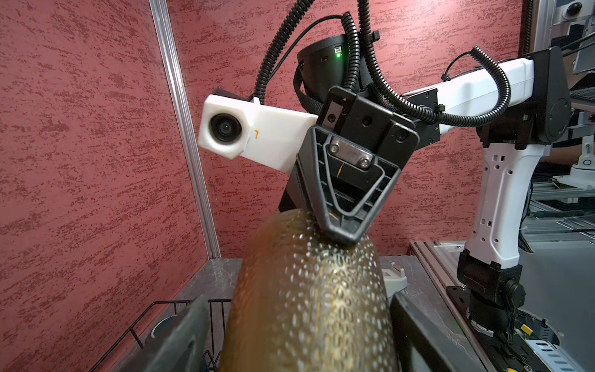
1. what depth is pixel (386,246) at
Around 76.1cm
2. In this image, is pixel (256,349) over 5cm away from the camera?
Yes
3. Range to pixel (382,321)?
Around 7.9cm
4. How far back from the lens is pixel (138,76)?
Around 58.8cm
